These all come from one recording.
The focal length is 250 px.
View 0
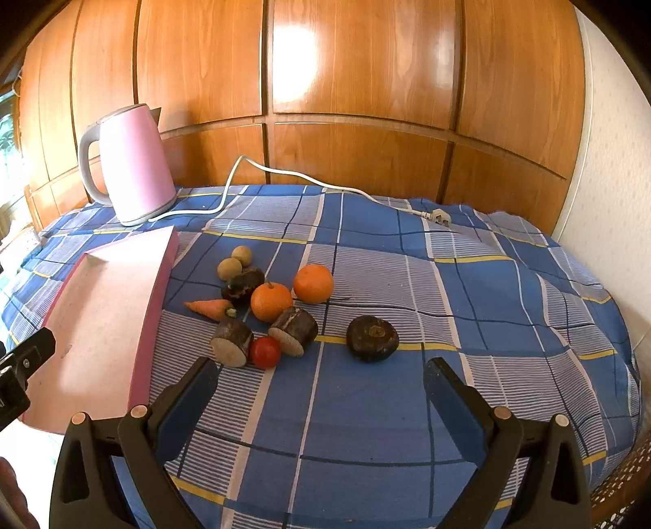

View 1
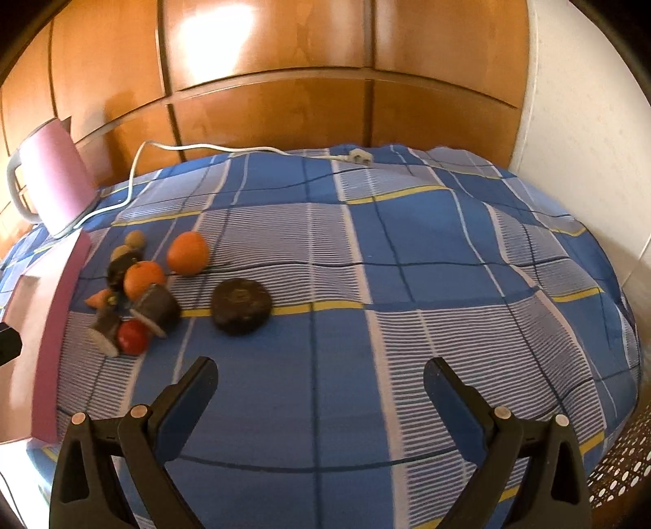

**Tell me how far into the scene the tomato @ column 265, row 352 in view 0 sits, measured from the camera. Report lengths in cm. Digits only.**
18.6

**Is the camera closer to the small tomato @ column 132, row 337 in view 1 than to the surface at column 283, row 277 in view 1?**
yes

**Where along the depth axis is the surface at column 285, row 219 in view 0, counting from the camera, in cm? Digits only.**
39.2

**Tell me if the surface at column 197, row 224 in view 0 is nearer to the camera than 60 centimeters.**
yes

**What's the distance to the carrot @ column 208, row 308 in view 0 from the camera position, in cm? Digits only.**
22.5

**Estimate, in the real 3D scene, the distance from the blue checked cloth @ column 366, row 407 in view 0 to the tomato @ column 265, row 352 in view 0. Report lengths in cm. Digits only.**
8.8

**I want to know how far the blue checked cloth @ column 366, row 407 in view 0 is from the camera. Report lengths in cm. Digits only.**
17.0

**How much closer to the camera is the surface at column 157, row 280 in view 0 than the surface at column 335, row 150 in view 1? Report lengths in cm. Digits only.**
19.5

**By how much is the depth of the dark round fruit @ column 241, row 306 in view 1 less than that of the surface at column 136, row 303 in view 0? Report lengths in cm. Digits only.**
7.6

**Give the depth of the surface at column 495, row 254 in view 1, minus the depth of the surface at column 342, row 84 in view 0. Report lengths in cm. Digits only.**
-14.5

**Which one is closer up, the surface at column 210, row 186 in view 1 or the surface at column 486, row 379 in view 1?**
surface at column 486, row 379 in view 1

